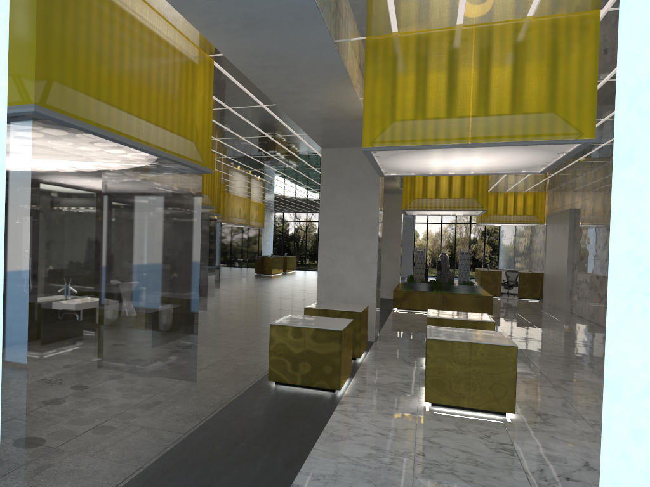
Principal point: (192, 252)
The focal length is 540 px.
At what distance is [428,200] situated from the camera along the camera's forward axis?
21.6 m

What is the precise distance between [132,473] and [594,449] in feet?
20.0

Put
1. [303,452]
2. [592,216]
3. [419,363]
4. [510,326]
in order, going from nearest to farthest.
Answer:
[303,452] → [419,363] → [510,326] → [592,216]

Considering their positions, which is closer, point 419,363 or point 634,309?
point 634,309

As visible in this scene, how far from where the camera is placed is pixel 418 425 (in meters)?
7.92

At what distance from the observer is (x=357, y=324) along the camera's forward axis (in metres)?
12.1

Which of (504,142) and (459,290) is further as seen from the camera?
(459,290)

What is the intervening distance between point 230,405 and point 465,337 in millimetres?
4064

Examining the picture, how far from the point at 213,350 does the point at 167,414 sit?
4995mm

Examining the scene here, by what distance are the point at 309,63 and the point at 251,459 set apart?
5750 mm

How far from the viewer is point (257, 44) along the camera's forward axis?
7510mm

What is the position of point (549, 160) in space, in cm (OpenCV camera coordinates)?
(602, -154, 915)

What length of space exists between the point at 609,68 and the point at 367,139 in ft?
16.2

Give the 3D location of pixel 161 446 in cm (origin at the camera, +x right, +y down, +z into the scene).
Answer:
(-41, 245, 683)

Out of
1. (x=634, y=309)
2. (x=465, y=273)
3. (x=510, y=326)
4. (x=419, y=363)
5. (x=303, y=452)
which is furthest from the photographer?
(x=465, y=273)

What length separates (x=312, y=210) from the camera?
50.7m

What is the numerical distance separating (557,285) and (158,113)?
25037 mm

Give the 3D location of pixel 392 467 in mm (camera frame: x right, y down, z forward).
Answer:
(2345, 2546, 6401)

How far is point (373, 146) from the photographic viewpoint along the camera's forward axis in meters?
8.54

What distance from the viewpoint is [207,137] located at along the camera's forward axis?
975 centimetres

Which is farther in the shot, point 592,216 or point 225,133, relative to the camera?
point 592,216

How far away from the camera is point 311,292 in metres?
29.7

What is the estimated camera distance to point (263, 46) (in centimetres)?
760
